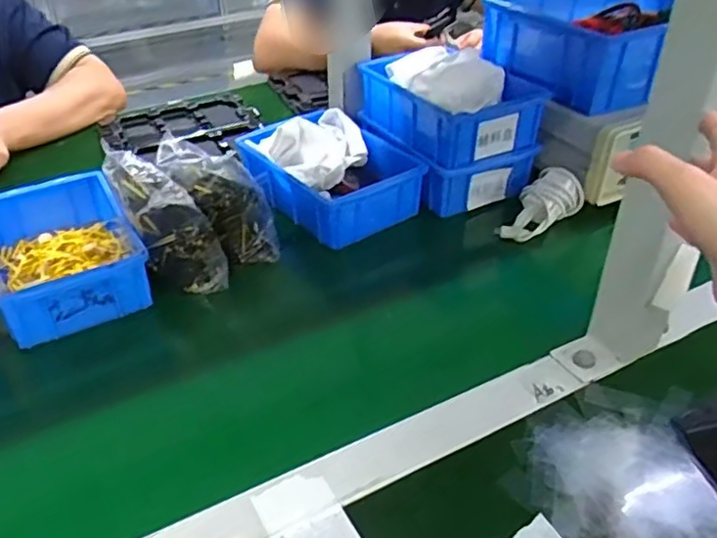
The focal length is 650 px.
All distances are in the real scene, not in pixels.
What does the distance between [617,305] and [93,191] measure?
557 millimetres

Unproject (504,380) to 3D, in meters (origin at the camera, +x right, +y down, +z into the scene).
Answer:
(0.119, 0.091, 0.538)

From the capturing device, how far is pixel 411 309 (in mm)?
917

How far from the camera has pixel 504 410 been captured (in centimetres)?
52.3

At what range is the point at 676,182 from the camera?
0.327 meters

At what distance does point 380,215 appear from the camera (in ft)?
2.282

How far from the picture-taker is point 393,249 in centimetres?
86.1

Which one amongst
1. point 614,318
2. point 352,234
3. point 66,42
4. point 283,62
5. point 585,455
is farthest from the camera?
point 283,62

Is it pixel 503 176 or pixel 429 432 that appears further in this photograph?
pixel 503 176

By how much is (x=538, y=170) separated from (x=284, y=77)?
533mm

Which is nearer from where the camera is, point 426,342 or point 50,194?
point 50,194

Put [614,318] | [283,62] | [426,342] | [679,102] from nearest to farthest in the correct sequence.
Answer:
[679,102] → [614,318] → [426,342] → [283,62]

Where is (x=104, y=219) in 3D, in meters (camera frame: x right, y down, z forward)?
(-0.295, -0.057, 0.737)

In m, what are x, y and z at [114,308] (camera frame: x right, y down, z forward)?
(-0.226, 0.037, 0.590)

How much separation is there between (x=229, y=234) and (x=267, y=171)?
111mm

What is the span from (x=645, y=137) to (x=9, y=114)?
81.4 centimetres

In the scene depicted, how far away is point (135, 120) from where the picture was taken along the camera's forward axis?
38.84 inches

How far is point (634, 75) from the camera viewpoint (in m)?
0.655

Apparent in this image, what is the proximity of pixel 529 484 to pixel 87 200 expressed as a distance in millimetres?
554

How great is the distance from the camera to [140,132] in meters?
0.944

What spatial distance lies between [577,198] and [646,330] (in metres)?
0.247

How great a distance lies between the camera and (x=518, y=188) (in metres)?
0.783

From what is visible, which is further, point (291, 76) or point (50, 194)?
point (291, 76)
